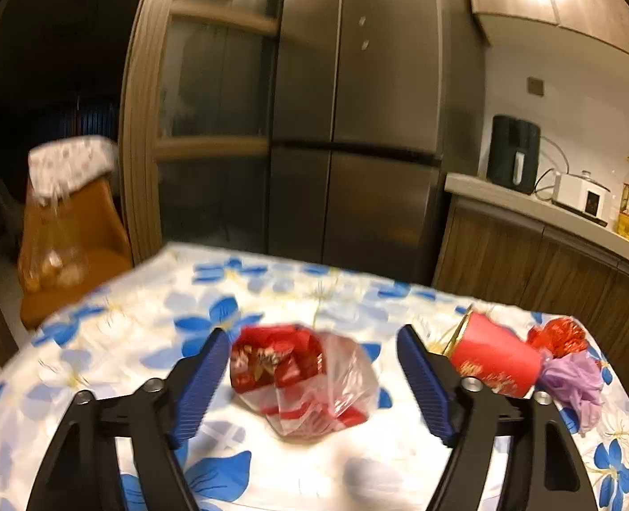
range to the spot at pixel <363, 229>: 86 centimeters.
range to the spot at pixel <353, 399>: 15 centimeters.
nearer to lens (the spot at pixel <448, 334> / the spot at pixel <245, 43>): The spot at pixel <448, 334>.
the spot at pixel <477, 113> camera range: 88 centimeters.
distance from camera to the spot at pixel <304, 437>: 15 centimeters.
the spot at pixel <435, 147> distance to camera: 63 centimeters.
